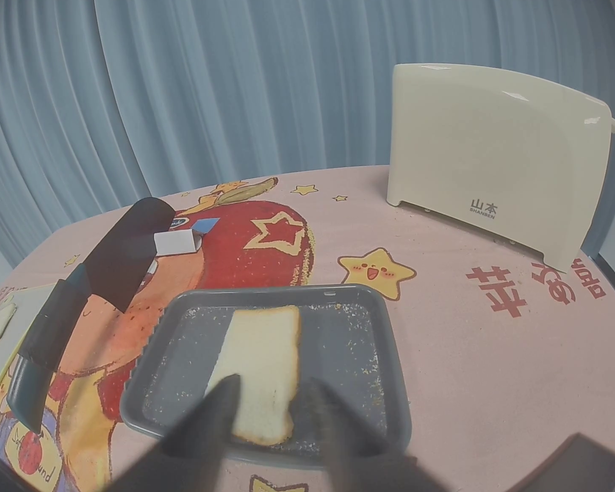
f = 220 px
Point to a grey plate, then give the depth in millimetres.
(x=343, y=338), 128 mm
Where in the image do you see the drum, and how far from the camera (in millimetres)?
No drum in view, so I can't say.
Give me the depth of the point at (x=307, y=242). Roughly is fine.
222 mm
